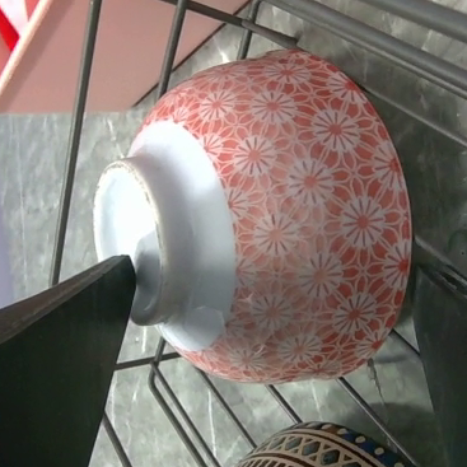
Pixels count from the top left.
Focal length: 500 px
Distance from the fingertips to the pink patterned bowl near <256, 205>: 34 mm.
